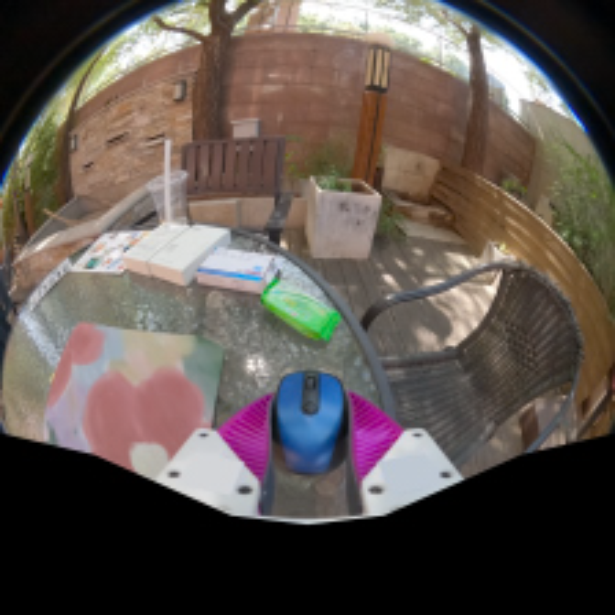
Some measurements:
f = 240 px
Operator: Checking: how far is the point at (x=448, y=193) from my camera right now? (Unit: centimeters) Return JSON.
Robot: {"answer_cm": 248.2}
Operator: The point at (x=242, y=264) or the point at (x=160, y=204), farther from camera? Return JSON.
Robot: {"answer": "point at (x=160, y=204)"}
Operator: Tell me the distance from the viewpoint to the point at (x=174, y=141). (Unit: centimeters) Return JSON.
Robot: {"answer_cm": 208.0}
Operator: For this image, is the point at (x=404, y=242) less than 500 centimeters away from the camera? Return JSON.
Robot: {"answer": true}
